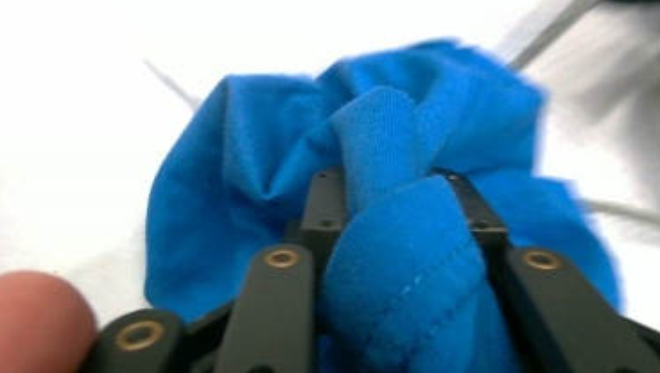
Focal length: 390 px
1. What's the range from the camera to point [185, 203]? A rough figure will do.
approx. 12 cm
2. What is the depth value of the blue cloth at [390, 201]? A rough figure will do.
approx. 7 cm
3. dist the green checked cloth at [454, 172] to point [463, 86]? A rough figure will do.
I don't see a green checked cloth.
